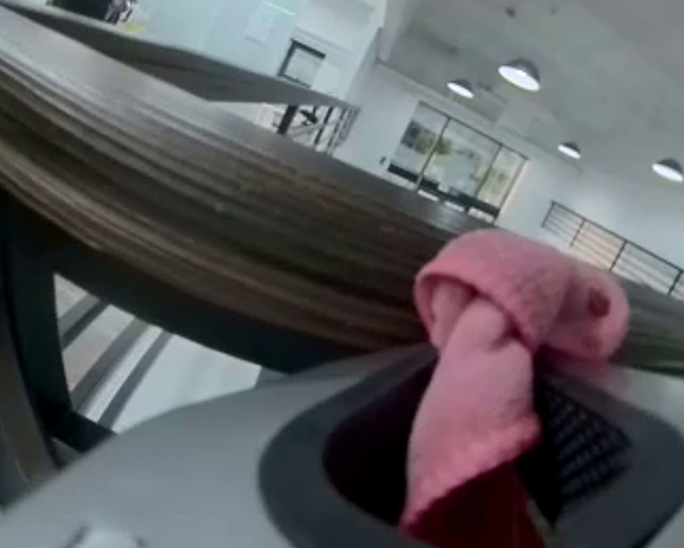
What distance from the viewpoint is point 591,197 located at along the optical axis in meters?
6.010

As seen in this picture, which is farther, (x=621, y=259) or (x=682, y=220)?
(x=621, y=259)

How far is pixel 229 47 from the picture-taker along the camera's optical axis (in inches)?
147.25

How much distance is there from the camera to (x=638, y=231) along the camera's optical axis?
4547mm

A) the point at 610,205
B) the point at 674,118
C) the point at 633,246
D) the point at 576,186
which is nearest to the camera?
the point at 674,118

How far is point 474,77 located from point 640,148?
4154mm

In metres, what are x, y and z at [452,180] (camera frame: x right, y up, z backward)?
(2.746, 2.352, -7.582)

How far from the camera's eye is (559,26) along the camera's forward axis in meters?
2.879

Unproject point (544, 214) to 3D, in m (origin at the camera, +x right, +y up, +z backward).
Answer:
(5.538, 1.471, -7.584)

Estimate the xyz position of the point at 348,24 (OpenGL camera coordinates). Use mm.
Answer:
(-224, 5054, -5516)

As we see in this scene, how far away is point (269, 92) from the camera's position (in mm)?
883

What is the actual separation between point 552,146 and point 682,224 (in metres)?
3.929

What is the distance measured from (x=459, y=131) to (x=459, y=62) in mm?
1744

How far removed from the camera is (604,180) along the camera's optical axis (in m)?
5.680

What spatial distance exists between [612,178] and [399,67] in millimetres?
5815

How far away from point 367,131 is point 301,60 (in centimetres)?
227.5

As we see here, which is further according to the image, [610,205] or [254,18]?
[610,205]

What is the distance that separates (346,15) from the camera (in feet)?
17.488

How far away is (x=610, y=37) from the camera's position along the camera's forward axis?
7.899ft

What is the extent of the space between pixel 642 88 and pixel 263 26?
19.251 feet

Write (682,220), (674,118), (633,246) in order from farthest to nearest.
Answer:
(633,246) > (682,220) > (674,118)

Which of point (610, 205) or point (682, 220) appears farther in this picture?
point (610, 205)

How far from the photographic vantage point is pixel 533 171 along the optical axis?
7.103m
